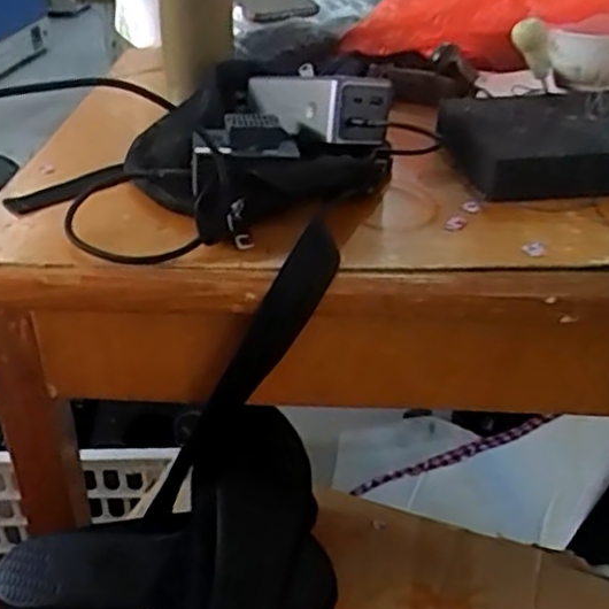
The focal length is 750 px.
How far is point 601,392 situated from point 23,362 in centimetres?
39.6

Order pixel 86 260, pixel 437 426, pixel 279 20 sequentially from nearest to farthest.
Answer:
pixel 86 260 → pixel 279 20 → pixel 437 426

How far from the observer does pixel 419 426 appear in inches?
43.04

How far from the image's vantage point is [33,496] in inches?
22.84

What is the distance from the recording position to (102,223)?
52.4 centimetres

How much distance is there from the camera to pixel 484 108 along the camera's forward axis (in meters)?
0.646

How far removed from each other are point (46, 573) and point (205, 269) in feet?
0.823

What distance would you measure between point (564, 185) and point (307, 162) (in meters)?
0.182

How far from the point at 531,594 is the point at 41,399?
40.7 cm

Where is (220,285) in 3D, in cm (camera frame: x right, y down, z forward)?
(-5.4, -1.1, 46.7)

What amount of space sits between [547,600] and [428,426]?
1.624 feet

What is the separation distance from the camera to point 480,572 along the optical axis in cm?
61.6

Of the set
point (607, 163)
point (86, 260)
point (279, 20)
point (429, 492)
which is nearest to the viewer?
point (86, 260)

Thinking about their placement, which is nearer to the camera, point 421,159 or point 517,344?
point 517,344

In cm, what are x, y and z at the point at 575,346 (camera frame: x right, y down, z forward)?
(16.6, 2.7, 49.1)

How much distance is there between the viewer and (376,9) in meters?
0.783

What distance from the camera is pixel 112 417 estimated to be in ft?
2.827

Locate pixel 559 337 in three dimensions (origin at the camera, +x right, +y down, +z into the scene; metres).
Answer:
(0.155, 0.021, 0.487)

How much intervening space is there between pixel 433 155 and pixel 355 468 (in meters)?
0.652

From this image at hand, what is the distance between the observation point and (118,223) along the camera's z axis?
52.2 cm

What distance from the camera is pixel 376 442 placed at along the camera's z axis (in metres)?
1.130

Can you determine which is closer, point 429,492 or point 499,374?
point 499,374

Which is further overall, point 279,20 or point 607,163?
point 279,20
